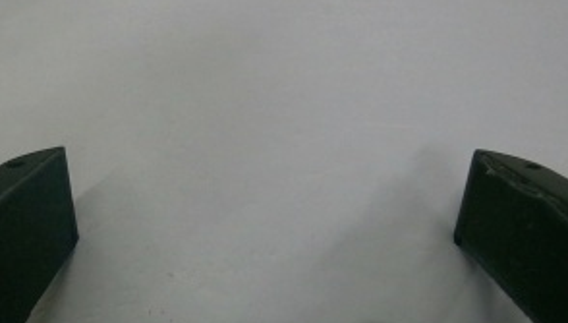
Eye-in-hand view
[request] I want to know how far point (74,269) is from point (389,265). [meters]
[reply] Approximately 0.072 meters
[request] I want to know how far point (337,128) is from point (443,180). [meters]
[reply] Approximately 0.030 meters
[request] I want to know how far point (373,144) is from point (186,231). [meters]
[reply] Approximately 0.053 meters
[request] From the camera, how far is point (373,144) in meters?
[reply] Approximately 0.113 meters
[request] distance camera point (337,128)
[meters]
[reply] Approximately 0.114 meters
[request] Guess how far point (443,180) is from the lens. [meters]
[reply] Approximately 0.111 meters
